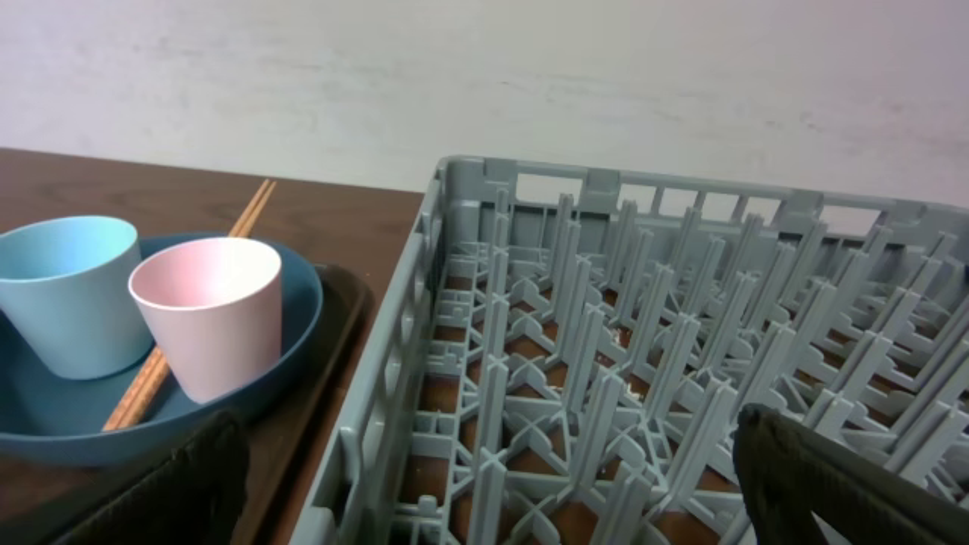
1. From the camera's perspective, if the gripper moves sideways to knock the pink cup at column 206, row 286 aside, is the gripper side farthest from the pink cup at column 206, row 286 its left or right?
right
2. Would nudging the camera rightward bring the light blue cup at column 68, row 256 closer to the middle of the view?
no
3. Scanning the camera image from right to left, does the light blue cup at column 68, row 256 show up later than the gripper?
yes
